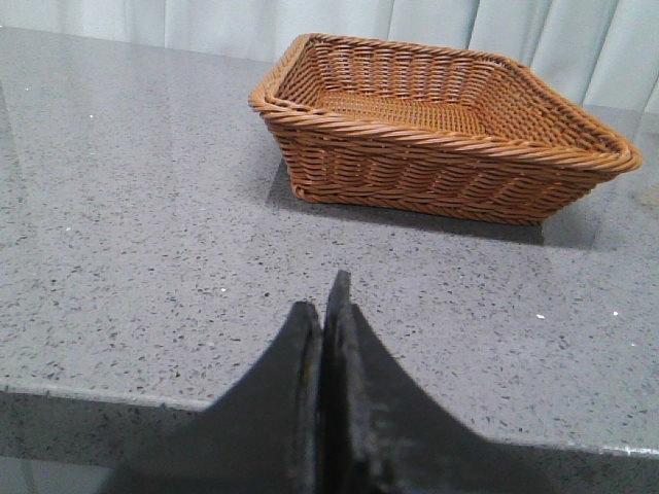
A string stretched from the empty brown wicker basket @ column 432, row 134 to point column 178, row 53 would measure 544 mm.
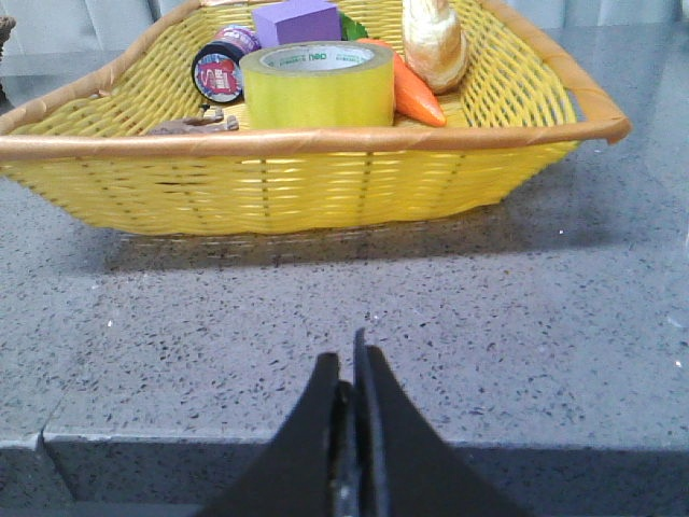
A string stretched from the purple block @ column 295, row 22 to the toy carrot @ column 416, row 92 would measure 137 mm.
